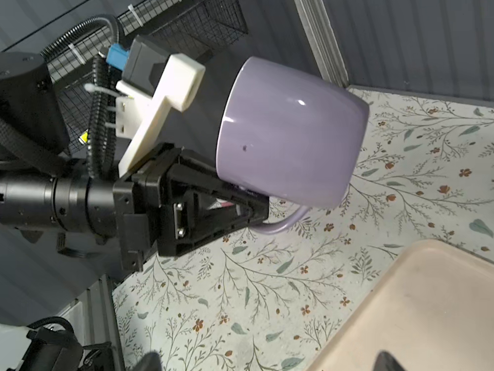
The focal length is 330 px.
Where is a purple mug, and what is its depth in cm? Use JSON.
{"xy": [293, 127], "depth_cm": 20.0}
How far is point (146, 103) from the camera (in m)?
0.214
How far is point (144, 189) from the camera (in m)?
0.218
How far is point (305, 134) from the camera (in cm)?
20.1
